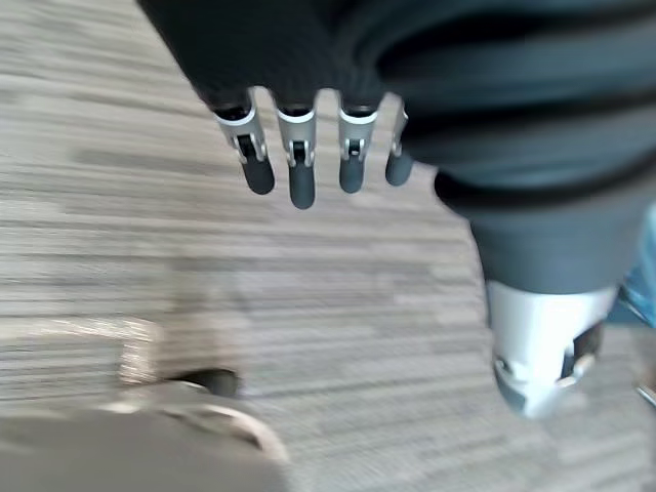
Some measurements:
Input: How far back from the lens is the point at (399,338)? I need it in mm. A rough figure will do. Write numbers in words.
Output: six hundred twenty-three millimetres
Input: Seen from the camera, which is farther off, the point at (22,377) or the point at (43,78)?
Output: the point at (43,78)
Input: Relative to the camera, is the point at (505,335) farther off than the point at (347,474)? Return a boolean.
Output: false
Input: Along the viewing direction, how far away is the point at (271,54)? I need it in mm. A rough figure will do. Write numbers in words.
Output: fifty-nine millimetres
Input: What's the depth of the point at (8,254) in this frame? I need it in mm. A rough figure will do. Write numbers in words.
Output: four hundred fifty-one millimetres
